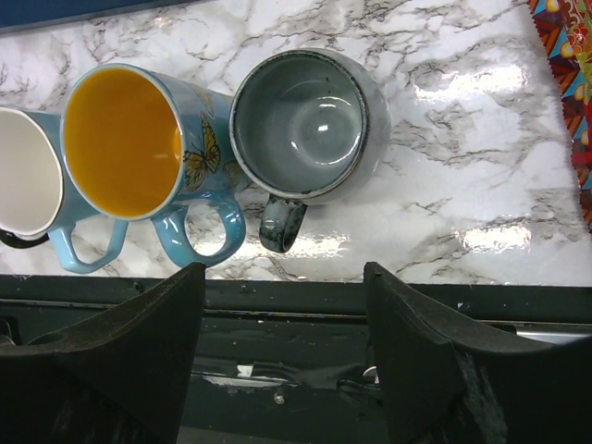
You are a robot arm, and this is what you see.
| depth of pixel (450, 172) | 10 inches |
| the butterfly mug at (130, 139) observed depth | 9 inches |
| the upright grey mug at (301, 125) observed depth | 11 inches |
